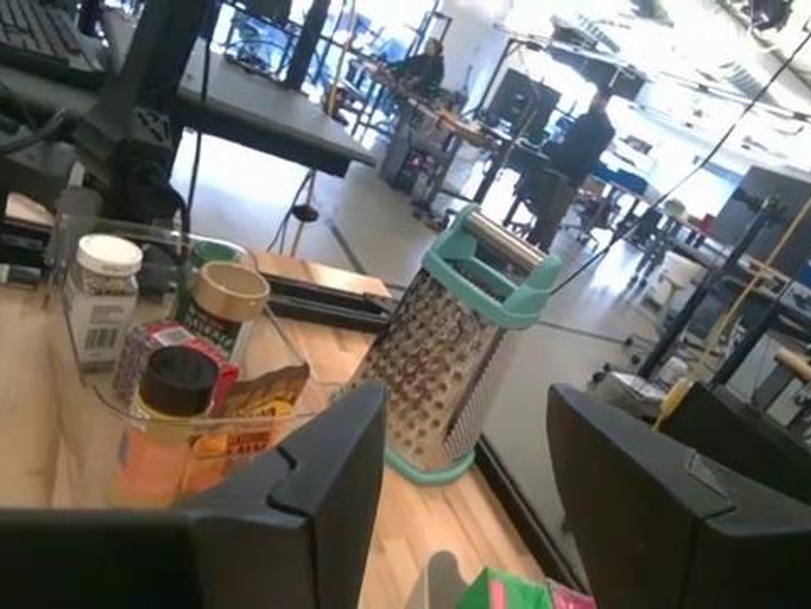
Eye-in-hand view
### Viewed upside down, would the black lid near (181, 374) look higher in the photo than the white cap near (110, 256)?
yes

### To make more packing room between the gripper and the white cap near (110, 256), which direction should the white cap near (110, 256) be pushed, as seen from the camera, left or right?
left

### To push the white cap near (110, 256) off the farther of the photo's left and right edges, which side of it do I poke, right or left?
left

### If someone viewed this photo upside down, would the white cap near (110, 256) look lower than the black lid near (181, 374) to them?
yes

